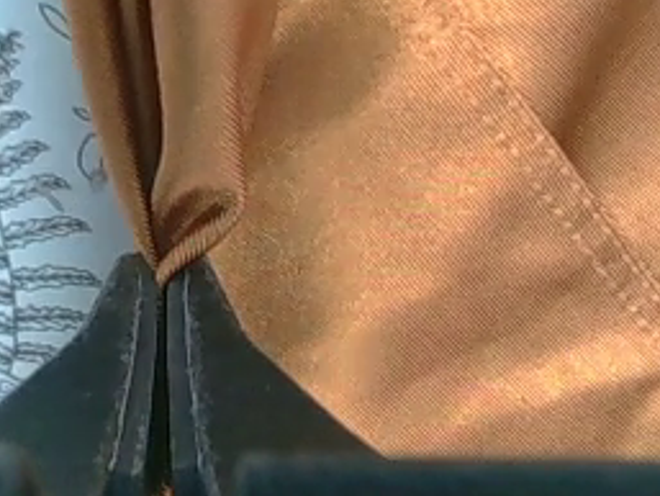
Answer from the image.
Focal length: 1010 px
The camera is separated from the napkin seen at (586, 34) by 16.6cm.
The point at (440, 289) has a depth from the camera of 17.1cm.
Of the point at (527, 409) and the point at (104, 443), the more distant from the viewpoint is the point at (527, 409).
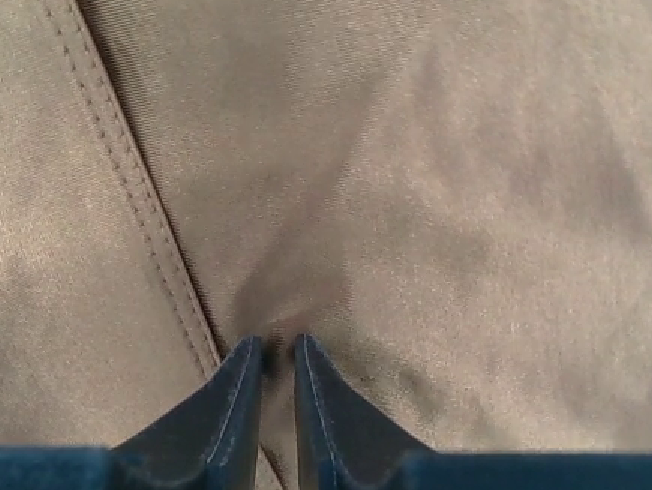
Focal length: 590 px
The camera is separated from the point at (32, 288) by 13.9cm.
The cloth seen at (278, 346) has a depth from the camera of 15.0cm.
